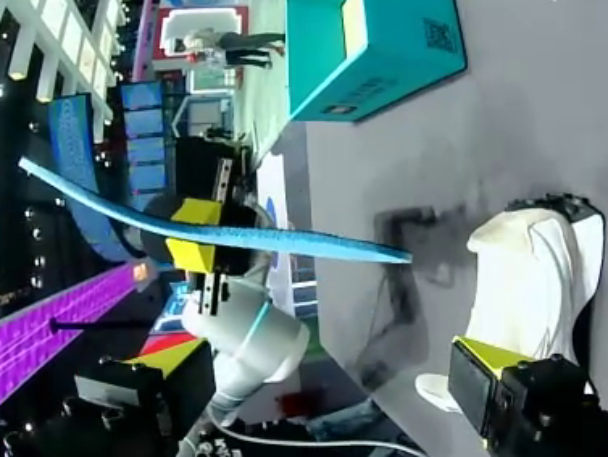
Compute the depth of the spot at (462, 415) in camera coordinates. 0.406 meters from the camera.
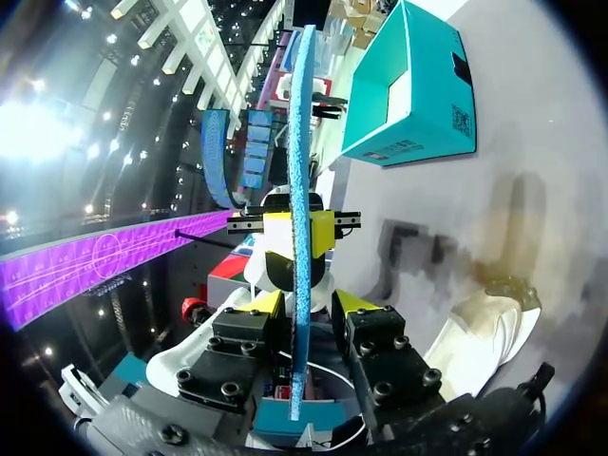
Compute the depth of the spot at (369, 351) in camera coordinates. 0.064 meters from the camera.
